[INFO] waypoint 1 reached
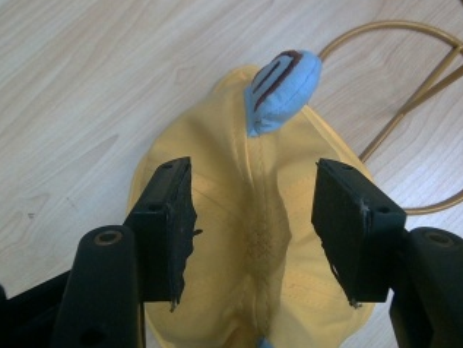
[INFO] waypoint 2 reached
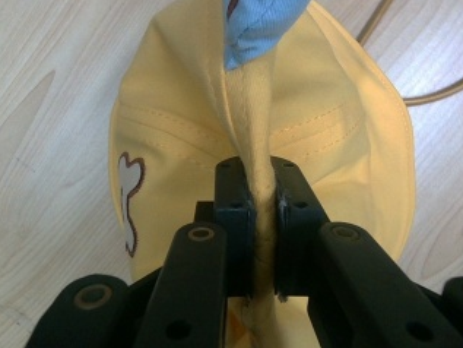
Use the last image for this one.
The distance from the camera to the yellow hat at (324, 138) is 5.5 inches.
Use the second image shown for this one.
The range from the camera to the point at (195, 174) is 5.4 inches.
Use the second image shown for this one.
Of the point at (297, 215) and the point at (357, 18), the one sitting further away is the point at (357, 18).
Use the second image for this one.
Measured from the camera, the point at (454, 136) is 8.1 inches away.
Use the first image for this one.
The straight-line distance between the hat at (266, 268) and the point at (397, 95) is 8.3 inches.
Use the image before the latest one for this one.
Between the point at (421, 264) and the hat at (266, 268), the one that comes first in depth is the point at (421, 264).
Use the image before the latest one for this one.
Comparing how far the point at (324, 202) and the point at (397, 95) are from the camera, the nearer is the point at (324, 202).
